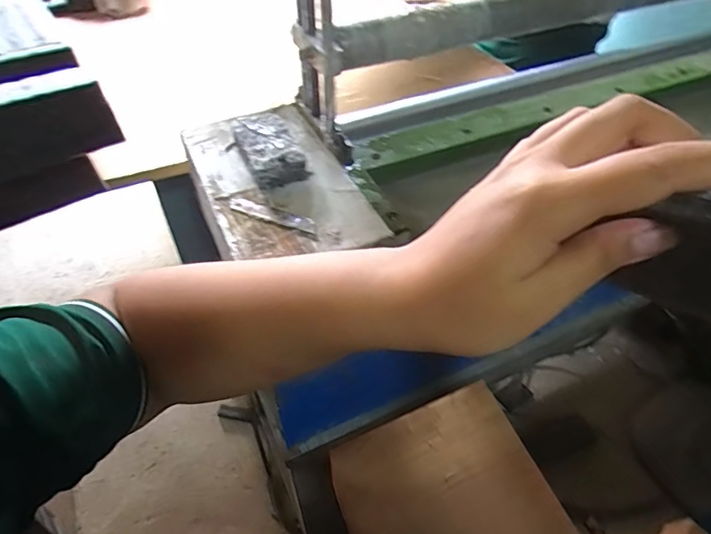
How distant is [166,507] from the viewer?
1.116 metres

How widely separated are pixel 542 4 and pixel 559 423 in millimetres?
1027

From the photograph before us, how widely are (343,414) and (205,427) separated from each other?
0.713 m

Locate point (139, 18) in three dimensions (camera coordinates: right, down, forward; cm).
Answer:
(-51.8, -59.3, 115.7)

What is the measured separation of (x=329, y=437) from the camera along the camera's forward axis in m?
0.669

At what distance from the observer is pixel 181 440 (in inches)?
48.62

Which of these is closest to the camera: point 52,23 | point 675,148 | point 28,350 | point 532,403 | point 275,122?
point 675,148

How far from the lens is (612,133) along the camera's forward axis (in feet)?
0.663

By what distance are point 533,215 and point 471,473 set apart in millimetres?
948

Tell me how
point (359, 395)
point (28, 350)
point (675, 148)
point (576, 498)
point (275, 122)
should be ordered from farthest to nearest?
1. point (576, 498)
2. point (359, 395)
3. point (275, 122)
4. point (28, 350)
5. point (675, 148)

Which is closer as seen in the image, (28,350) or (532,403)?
(28,350)

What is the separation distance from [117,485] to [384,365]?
86.1 centimetres

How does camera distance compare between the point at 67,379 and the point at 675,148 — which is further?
the point at 67,379

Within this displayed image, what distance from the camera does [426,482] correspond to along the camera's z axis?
98.9cm

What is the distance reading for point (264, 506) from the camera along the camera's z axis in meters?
1.124

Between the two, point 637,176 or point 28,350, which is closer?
point 637,176

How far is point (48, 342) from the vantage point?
279 mm

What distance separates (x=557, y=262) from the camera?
0.664 feet

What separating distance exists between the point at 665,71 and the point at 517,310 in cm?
70.9

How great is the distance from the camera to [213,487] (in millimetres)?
1146

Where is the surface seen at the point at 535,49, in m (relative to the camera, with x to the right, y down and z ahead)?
(0.446, -0.538, 1.198)

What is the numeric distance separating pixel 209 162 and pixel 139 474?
3.149ft

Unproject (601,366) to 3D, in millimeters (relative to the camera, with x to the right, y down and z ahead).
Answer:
(693, 280, 1360)
